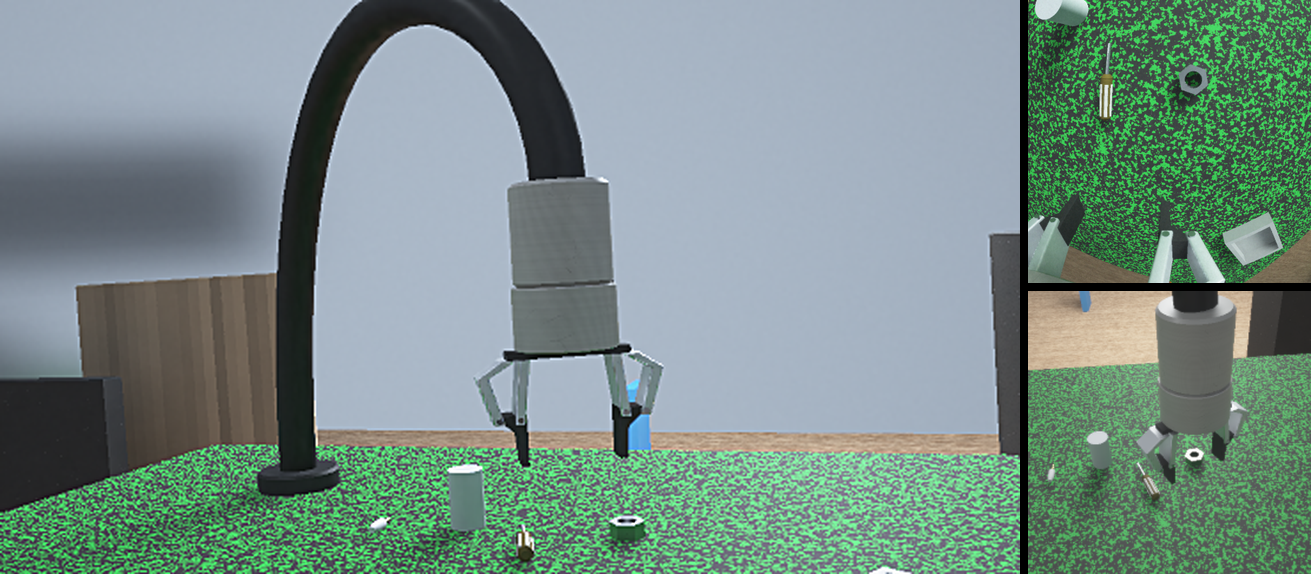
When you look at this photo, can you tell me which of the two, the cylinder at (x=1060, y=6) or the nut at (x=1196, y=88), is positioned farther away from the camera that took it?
The nut
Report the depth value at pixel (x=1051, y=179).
24.9cm
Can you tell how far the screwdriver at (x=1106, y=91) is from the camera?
18.1cm
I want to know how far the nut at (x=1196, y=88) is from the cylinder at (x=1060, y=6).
14.5cm
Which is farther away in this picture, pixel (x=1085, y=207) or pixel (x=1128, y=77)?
Pixel (x=1085, y=207)
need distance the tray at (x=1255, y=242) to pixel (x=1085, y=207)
28.3cm
